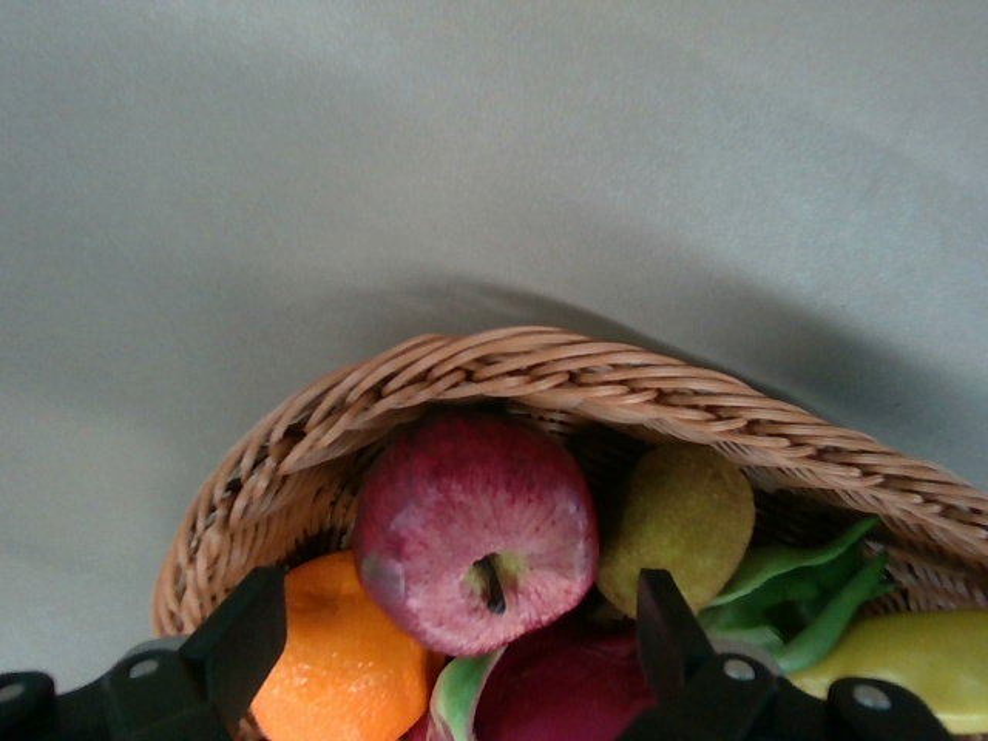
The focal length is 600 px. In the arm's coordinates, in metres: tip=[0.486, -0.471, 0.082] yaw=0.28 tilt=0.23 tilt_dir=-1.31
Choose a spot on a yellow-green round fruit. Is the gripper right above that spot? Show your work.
Yellow-green round fruit: at (684, 513)
Where the gripper would land: (461, 603)
Error right in the image ≈ 0.069 m
Error up in the image ≈ 0.008 m
Image right, in the arm's axes = (cos(yaw), sin(yaw)) = (cos(0.28), sin(0.28)) = (0.961, 0.276)
Image up, in the arm's axes = (-sin(yaw), cos(yaw)) = (-0.276, 0.961)
Move = error right × image right + error up × image up = 0.069 × (0.961, 0.276) + 0.008 × (-0.276, 0.961) = (0.064, 0.027) m
Target = tip + move = (0.486, -0.471) + (0.064, 0.027) = (0.550, -0.444) m
Length of the move = √(0.064² + 0.027²) = 0.069 m
Lined up (within 0.02 m)? 0.069 ≥ 0.02, so no
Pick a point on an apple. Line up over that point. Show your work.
Apple: at (474, 547)
Where the gripper would land: (461, 603)
Error right in the image ≈ 0.004 m
Error up in the image ≈ 0.017 m
Image right, in the arm's axes = (cos(yaw), sin(yaw)) = (cos(0.28), sin(0.28)) = (0.961, 0.276)
Image up, in the arm's axes = (-sin(yaw), cos(yaw)) = (-0.276, 0.961)
Move = error right × image right + error up × image up = 0.004 × (0.961, 0.276) + 0.017 × (-0.276, 0.961) = (-0.001, 0.017) m
Target = tip + move = (0.486, -0.471) + (-0.001, 0.017) = (0.485, -0.454) m
Length of the move = √((-0.001)² + 0.017²) = 0.017 m
Lined up before the move (within 0.02 m)? 0.017 < 0.02, so yes
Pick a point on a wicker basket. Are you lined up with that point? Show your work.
Wicker basket: at (275, 505)
Where the gripper would land: (461, 603)
Error right in the image ≈ -0.066 m
Error up in the image ≈ 0.006 m
Image right, in the arm's axes = (cos(yaw), sin(yaw)) = (cos(0.28), sin(0.28)) = (0.961, 0.276)
Image up, in the arm's axes = (-sin(yaw), cos(yaw)) = (-0.276, 0.961)
Move = error right × image right + error up × image up = -0.066 × (0.961, 0.276) + 0.006 × (-0.276, 0.961) = (-0.065, -0.012) m
Target = tip + move = (0.486, -0.471) + (-0.065, -0.012) = (0.421, -0.483) m
Length of the move = √((-0.065)² + (-0.012)²) = 0.066 m
Lined up (within 0.02 m)? 0.066 ≥ 0.02, so no
